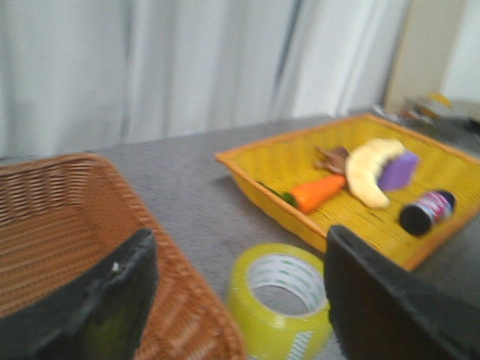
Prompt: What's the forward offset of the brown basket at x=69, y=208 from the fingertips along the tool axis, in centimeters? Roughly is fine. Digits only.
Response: 32

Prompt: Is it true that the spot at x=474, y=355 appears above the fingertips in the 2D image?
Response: no

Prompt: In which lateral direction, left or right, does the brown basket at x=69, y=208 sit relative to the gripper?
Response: left

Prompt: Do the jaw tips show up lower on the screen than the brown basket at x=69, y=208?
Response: yes

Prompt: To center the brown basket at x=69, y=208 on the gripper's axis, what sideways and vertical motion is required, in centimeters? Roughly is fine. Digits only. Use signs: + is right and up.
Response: [-21, -14]

